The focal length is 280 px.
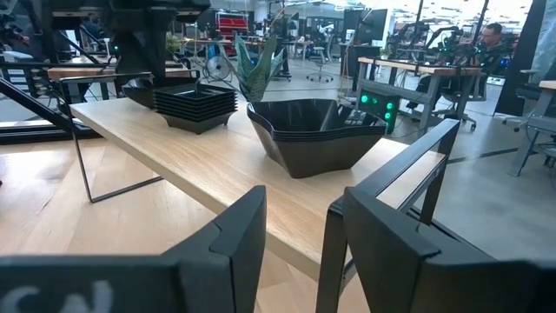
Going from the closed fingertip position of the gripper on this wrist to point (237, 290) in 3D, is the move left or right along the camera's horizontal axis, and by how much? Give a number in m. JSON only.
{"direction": "left", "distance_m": 0.020}

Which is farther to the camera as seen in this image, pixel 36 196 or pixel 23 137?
pixel 23 137

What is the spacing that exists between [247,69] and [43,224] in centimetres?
48.4

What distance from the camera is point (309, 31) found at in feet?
14.396

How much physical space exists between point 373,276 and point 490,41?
431.5 cm

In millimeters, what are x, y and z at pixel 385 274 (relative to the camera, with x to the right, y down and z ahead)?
(28, 30, 73)

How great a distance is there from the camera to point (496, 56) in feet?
10.772

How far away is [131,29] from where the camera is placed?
0.347m

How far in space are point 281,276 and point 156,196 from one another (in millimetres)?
225

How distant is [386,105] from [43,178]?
130.51 inches

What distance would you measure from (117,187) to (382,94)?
3.260 meters

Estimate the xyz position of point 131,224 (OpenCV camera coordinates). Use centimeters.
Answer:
(-18.3, 8.5, 35.4)

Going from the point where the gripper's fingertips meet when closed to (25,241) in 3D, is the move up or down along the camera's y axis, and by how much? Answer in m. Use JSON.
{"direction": "down", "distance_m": 0.077}

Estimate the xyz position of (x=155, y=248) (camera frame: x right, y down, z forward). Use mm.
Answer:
(-138, 104, 322)

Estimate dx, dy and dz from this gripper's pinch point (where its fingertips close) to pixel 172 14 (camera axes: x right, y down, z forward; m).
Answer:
(-0.141, -0.198, 0.241)

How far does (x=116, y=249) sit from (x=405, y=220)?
0.335 metres

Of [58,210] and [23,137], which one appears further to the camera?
[23,137]

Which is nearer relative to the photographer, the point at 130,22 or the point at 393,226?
the point at 393,226

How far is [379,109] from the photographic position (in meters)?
3.319

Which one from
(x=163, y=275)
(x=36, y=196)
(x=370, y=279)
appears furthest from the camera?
(x=36, y=196)

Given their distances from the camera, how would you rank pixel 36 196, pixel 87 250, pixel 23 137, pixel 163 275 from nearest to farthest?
pixel 163 275 < pixel 87 250 < pixel 36 196 < pixel 23 137

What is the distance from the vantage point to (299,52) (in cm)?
455.2

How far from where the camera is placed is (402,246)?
2.53 inches

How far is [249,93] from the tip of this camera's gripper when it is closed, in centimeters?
60.6

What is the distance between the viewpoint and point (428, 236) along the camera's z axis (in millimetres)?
68

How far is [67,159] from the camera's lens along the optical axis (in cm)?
51.3

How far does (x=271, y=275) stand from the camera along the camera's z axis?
298mm
